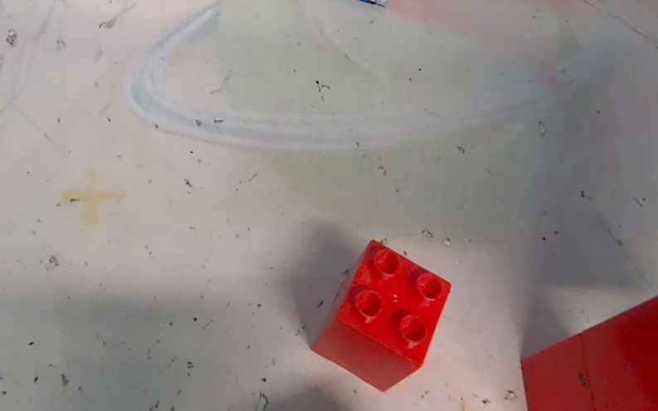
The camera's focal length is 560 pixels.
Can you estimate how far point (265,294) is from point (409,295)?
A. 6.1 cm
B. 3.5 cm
A
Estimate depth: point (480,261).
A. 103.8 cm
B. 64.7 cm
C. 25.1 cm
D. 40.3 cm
C
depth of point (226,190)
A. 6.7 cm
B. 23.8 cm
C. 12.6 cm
B
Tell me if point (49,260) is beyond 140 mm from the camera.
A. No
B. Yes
B
